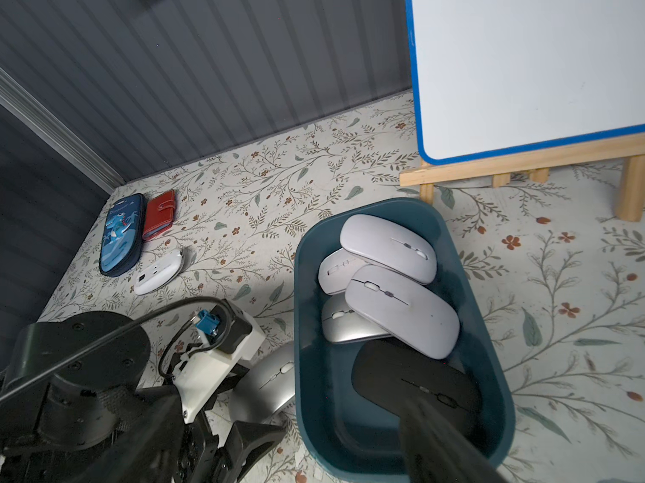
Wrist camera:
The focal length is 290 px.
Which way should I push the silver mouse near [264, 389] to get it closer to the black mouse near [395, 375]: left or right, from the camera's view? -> right
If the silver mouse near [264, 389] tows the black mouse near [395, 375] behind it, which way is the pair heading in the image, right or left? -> left
